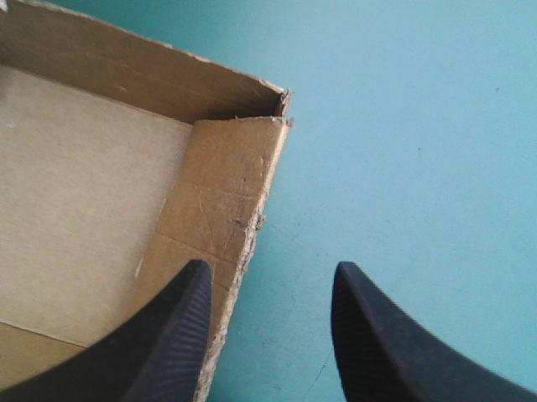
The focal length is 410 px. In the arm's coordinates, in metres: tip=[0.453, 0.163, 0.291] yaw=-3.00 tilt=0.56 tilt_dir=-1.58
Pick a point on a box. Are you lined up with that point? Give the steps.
Box: at (83, 192)
Where the gripper would land: (241, 272)
Offset right in the picture ≈ -0.115 m
Offset up in the picture ≈ 0.055 m
Picture right, in the arm's axes = (cos(yaw), sin(yaw)) = (cos(-3.00), sin(-3.00)) = (-0.990, -0.141)
Picture up, in the arm's axes = (-sin(yaw), cos(yaw)) = (0.141, -0.990)
Move = offset right * picture right + offset up * picture up = -0.115 * (-0.990, -0.141) + 0.055 * (0.141, -0.990) = (0.122, -0.038) m
Target = tip + move = (0.453, 0.163) + (0.122, -0.038) = (0.575, 0.125) m
Length of the move = sqrt(0.122^2 + (-0.038)^2) = 0.128 m
Lined up (within 0.02 m)? 0.128 >= 0.02, so no
